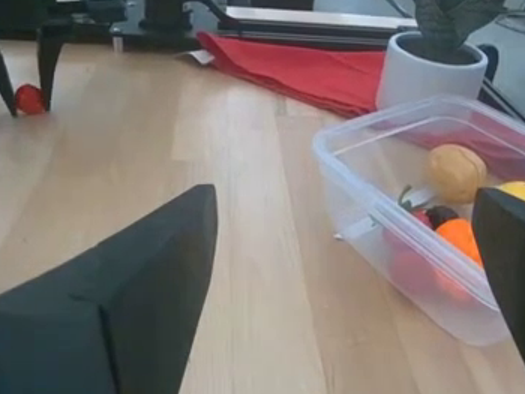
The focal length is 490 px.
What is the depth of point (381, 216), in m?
0.28
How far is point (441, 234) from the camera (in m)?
0.31
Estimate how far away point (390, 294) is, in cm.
30.7
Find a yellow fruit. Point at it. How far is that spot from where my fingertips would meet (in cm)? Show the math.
Where the fingertips would meet: at (343, 219), depth ≈ 10.9 cm
Yellow fruit: at (456, 171), depth ≈ 36.7 cm
Forward = object depth - fingertip depth = 36.7 - 10.9 = 25.8 cm
Right of the fingertips ≈ 11.1 cm
Down from the fingertips ≈ 0.8 cm
Straight-line distance = sqrt(forward^2 + right^2 + down^2) = sqrt(25.8^2 + 11.1^2 + 0.8^2) = 28.1 cm
